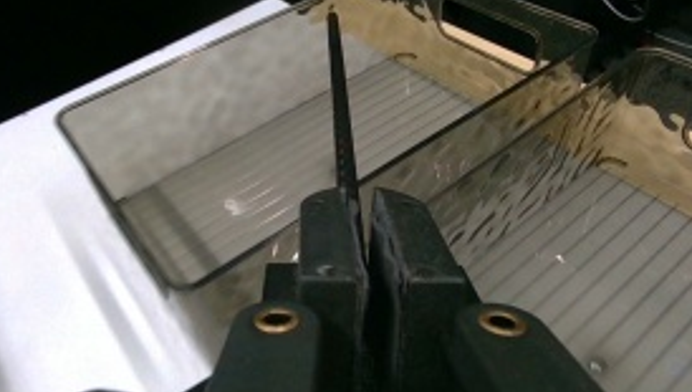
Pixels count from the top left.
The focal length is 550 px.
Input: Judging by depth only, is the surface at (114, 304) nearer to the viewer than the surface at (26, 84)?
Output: yes
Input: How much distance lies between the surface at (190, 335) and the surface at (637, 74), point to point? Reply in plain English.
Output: approx 267 mm
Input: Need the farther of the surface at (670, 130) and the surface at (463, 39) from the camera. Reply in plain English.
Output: The surface at (463, 39), by depth.
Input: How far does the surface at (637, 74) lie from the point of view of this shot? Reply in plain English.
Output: It's about 302 mm away.
